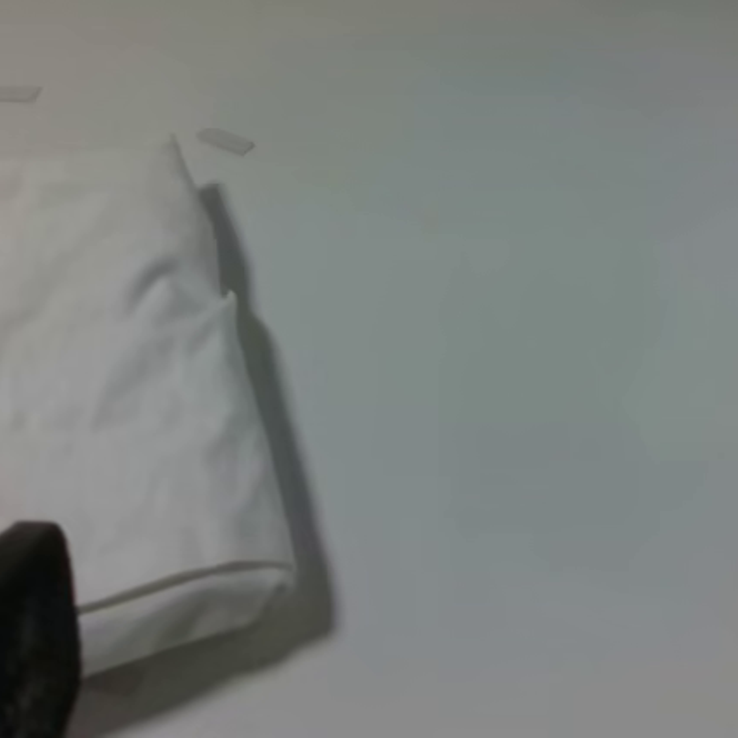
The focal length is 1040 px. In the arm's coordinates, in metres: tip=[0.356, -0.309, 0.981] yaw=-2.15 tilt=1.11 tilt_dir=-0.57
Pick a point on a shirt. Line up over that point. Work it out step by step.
Shirt: pixel (58, 375)
Spot straight below the gripper: below the image
Gap right in the image ≈ -0.156 m
Gap up in the image ≈ 0.202 m
Image right, in the arm's axes = (cos(yaw), sin(yaw)) = (cos(-2.15), sin(-2.15)) = (-0.547, -0.837)
Image up, in the arm's axes = (-sin(yaw), cos(yaw)) = (0.837, -0.547)
Move = gap right × image right + gap up × image up = -0.156 × (-0.547, -0.837) + 0.202 × (0.837, -0.547) = (0.254, 0.020) m
New position = tip + move = (0.356, -0.309) + (0.254, 0.020) = (0.610, -0.289) m
Distance to move = √(0.254² + 0.020²) = 0.255 m
Lined up to begin with (within 0.02 m)? 0.255 ≥ 0.02, so no
